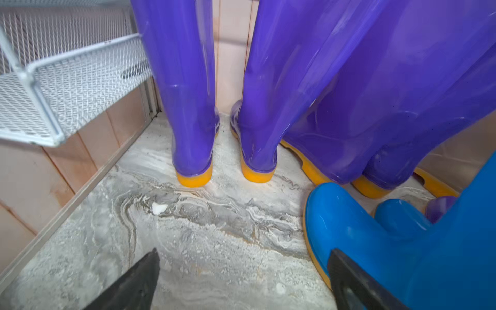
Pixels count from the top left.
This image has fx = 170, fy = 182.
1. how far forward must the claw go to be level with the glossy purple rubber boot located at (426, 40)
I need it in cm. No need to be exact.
13 centimetres
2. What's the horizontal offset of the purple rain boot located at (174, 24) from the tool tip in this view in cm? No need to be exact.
left 5 centimetres
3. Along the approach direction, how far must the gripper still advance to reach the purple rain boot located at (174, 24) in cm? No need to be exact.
10 centimetres
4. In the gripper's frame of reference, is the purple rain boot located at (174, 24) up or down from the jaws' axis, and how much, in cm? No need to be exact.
up 11 centimetres
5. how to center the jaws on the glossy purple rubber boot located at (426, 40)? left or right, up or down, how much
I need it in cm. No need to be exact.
right 18 centimetres and up 11 centimetres
